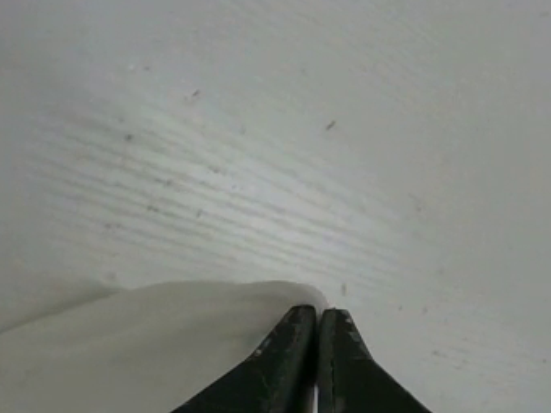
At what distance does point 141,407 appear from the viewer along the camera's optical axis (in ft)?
0.70

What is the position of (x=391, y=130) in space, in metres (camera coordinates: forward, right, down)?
(0.262, 0.049, -0.031)

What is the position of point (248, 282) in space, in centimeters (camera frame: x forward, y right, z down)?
(23.0, -0.9, 2.8)

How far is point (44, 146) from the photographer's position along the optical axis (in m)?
0.20

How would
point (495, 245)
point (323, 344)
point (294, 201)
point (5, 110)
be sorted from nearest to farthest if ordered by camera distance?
1. point (323, 344)
2. point (5, 110)
3. point (294, 201)
4. point (495, 245)

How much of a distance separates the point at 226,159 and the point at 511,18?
16.5 cm

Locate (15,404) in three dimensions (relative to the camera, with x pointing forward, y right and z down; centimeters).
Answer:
(19.4, -7.8, 6.0)

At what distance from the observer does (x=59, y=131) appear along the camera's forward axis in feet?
0.67

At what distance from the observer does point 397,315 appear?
0.857 ft

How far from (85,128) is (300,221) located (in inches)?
3.26

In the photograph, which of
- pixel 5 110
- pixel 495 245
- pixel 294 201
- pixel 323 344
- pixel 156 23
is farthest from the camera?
pixel 495 245

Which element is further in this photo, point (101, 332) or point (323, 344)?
point (101, 332)

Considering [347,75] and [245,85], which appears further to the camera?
[347,75]

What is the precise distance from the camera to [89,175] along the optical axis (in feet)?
0.68

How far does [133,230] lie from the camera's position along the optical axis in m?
0.21

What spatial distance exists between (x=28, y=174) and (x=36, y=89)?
2.6cm

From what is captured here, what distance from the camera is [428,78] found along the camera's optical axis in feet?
0.90

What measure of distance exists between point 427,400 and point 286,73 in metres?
0.15

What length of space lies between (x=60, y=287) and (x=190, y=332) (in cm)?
4.7

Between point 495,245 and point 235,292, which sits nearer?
point 235,292

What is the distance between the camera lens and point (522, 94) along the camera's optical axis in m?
0.30

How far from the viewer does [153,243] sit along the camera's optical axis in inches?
8.45

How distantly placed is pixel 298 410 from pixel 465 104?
0.688ft
